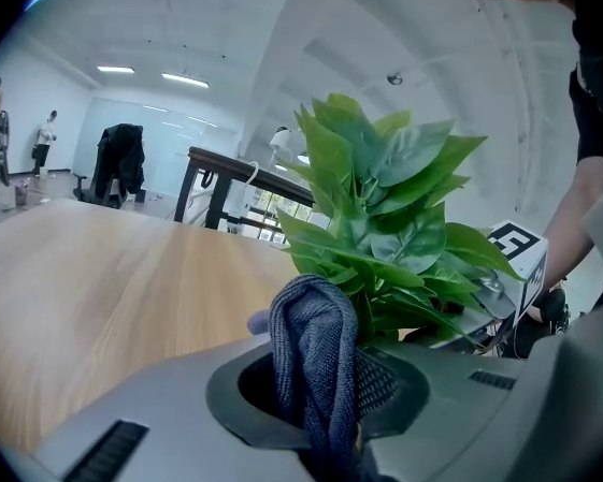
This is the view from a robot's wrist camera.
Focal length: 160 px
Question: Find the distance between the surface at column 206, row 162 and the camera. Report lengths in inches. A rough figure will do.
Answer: about 24 inches

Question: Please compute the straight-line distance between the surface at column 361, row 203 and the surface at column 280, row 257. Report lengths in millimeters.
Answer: about 470 millimeters

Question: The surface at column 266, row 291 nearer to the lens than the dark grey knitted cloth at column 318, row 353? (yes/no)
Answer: no

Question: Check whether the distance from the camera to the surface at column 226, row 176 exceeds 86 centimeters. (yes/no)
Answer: no

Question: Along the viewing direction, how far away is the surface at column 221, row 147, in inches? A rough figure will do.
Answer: about 158 inches

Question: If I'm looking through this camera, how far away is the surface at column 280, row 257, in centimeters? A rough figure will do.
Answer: about 56 centimeters

